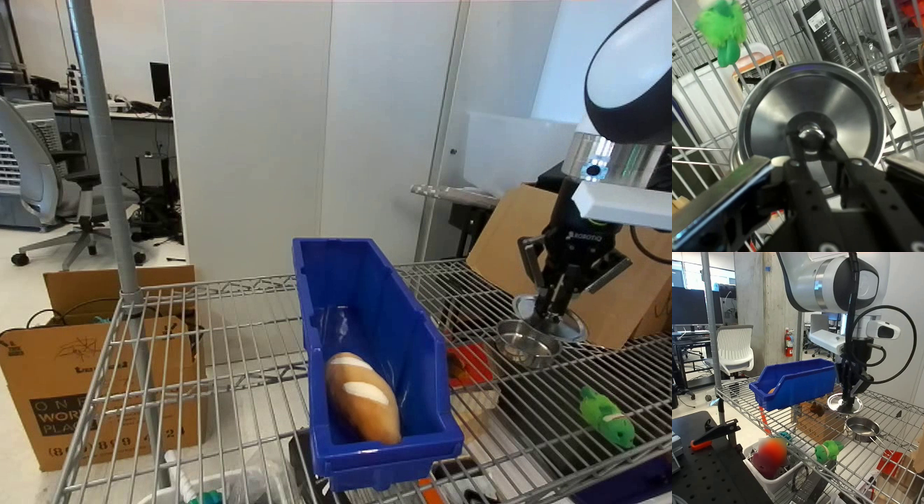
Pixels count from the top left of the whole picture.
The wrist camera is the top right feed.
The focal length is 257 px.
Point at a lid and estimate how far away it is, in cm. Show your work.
Pixel: (768, 115)
Endpoints: (741, 110), (882, 113)
Size in the image = √((882 - 741)² + (113 - 110)²) = 141 px
Actual size ≈ 10.1 cm
Depth = focal length × actual size / size in the image = 257 × 10.1 / 141 = 18.4 cm
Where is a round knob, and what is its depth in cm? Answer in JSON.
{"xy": [812, 134], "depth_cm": 17.0}
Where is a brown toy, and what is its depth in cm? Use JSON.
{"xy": [915, 84], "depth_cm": 24.9}
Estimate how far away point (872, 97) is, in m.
0.181
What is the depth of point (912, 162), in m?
0.129
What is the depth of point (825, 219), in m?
0.085
